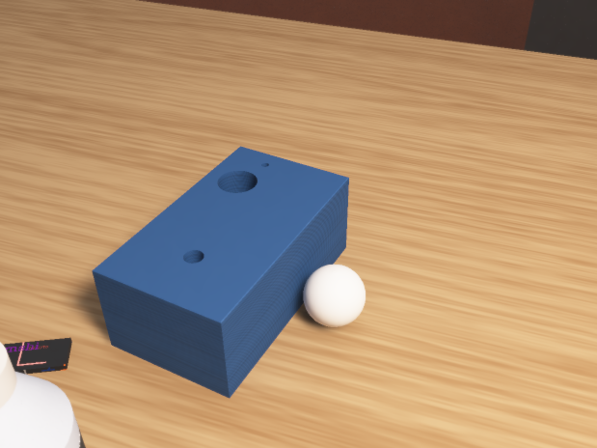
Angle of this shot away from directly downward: 53°
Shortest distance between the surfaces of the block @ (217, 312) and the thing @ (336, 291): 0.4 cm
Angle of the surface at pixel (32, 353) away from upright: 90°
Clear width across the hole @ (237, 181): 2.7 cm
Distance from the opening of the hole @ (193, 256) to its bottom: 0.9 cm
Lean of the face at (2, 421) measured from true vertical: 33°
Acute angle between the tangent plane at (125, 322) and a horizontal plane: 90°
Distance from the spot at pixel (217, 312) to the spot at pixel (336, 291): 8.4 cm
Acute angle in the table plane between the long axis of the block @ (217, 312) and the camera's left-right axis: 61°
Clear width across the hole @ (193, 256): 1.2 cm
